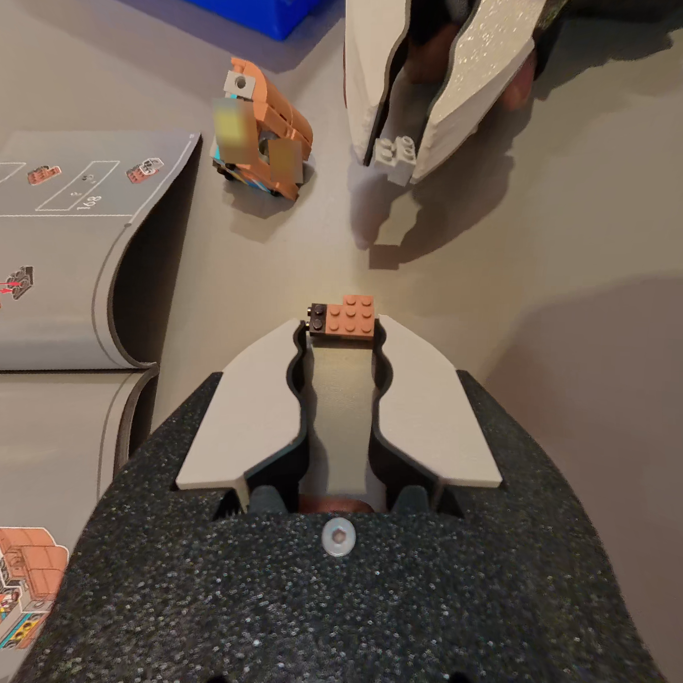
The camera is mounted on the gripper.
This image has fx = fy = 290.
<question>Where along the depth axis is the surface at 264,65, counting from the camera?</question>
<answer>~21.3 centimeters</answer>
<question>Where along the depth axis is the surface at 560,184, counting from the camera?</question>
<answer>~18.1 centimeters</answer>
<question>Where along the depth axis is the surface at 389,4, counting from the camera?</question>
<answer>~10.4 centimeters</answer>
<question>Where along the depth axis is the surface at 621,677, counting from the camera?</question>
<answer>~3.8 centimeters</answer>
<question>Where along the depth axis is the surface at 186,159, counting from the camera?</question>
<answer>~17.6 centimeters</answer>
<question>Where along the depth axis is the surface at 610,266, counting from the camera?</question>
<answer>~16.5 centimeters</answer>
